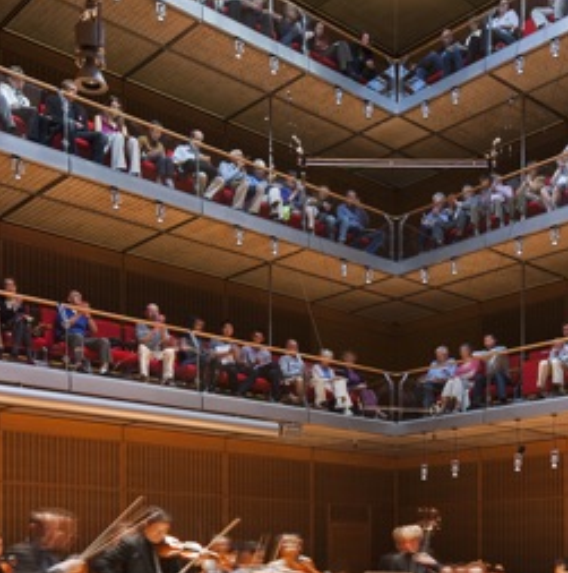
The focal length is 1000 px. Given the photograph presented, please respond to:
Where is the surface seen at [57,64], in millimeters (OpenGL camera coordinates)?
(-3608, 3569, -16873)

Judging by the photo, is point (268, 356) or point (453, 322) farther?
point (453, 322)

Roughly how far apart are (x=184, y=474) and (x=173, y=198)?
457 centimetres

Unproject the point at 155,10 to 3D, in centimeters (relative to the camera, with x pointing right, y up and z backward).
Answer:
(-178, 389, -1462)

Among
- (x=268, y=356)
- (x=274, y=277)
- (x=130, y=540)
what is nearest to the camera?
(x=130, y=540)

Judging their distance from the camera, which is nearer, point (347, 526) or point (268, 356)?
point (268, 356)

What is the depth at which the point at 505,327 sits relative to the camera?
741 inches

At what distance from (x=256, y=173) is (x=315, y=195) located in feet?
4.07

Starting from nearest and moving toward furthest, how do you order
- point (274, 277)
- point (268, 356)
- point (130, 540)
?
1. point (130, 540)
2. point (268, 356)
3. point (274, 277)

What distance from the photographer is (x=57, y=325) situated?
1289 centimetres

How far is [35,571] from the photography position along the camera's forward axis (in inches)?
274

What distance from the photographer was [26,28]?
16106 millimetres

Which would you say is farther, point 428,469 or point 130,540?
point 428,469

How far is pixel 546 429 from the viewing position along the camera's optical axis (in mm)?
15316

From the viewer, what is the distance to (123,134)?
14.1 m

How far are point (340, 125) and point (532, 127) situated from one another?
3542mm

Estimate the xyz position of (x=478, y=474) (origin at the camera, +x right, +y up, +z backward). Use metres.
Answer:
(3.51, -3.40, -17.66)

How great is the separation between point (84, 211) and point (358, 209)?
447 cm

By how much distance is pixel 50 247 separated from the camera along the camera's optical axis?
16445mm

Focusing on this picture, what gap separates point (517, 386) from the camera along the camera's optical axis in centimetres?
1443

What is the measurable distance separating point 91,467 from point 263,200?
477cm

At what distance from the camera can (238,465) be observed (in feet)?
54.9

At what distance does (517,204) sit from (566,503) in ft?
16.9
